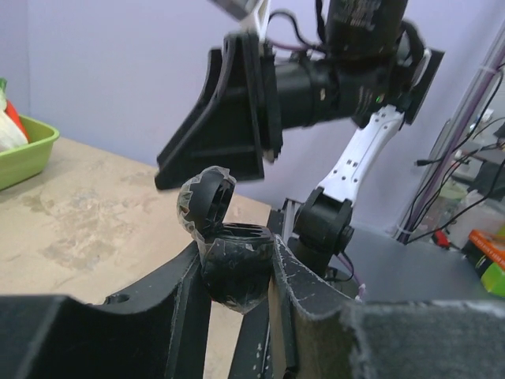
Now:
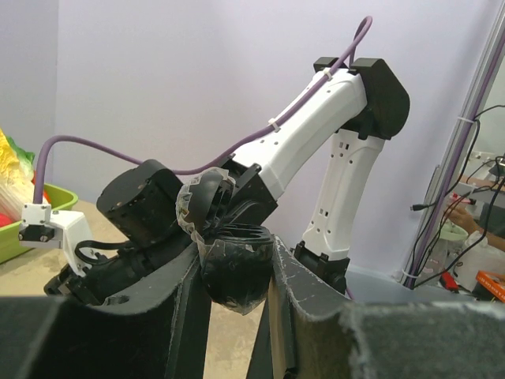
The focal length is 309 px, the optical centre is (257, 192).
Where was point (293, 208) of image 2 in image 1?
[291, 156]
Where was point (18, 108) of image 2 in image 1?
out of view
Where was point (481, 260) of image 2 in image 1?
[476, 219]
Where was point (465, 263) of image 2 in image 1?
[460, 221]
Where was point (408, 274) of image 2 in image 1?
[403, 229]
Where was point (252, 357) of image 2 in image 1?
hidden
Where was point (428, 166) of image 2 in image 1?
[438, 119]
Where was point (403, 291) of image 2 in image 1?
[396, 246]
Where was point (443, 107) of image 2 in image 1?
[466, 54]
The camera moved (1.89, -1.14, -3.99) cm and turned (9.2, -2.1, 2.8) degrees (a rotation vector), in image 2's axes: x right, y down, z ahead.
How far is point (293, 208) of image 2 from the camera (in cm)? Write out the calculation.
In image 1: (291, 156)
Lens distortion: small
Corrected for the turn = (291, 156) rotated by (-9.2, 2.1, -2.8) degrees = (302, 204)
Shift in x = 302 - 293 = 9 px, too small to triangulate
Depth by eye ~ 80.1 cm
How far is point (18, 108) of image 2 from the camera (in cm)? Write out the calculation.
In image 1: out of view, so can't triangulate
Depth by eye ~ 74.5 cm
